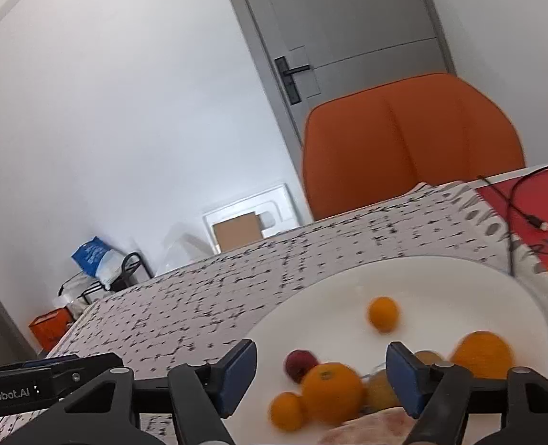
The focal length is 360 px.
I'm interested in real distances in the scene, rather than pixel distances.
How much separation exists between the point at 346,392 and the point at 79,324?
544 millimetres

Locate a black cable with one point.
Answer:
(515,205)

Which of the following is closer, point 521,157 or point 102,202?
point 521,157

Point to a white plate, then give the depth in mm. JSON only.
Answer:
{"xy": [452, 280], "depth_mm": 226}

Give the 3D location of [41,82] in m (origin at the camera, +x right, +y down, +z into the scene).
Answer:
(-1.423, -0.877, 1.698)

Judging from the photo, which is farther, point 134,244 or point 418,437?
point 134,244

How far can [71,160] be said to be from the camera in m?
1.85

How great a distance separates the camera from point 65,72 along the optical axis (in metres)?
1.67

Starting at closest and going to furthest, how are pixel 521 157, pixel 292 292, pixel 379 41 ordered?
pixel 292 292 → pixel 521 157 → pixel 379 41

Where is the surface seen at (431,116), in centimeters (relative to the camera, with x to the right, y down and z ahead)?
(33.0, -23.9, 69.6)

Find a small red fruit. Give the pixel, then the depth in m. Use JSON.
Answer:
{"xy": [299, 362], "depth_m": 0.223}

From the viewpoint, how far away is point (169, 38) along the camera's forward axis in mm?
1566

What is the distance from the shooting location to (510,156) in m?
0.60

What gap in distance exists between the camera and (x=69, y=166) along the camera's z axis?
1863 millimetres

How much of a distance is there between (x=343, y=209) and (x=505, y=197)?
1.181 ft

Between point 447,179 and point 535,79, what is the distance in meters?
0.56

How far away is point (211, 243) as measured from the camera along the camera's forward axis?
1.88 m

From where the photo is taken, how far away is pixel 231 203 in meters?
1.82

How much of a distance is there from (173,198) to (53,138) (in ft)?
2.94

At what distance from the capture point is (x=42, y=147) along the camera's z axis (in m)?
1.84
